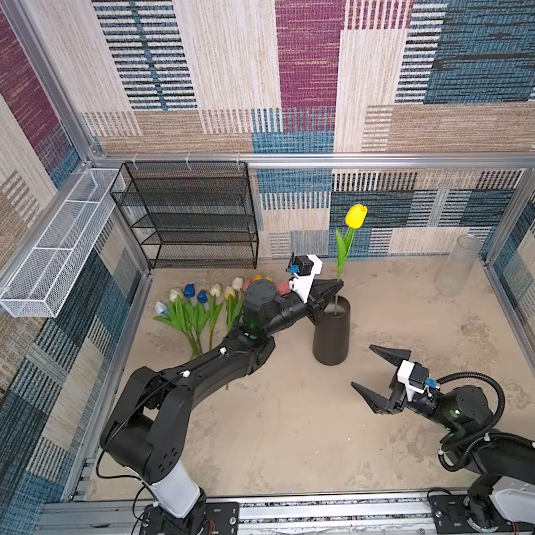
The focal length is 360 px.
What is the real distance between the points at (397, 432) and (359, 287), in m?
0.48
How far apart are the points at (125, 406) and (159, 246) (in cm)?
78.2
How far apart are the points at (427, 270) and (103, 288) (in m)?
1.01
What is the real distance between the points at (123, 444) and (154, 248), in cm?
87.4
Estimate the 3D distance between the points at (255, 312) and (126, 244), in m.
0.74
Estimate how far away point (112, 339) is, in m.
1.05
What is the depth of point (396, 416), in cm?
88.8
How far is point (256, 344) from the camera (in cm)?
66.1
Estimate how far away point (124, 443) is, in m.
0.46
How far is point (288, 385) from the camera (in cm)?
95.1
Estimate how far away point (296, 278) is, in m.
0.69
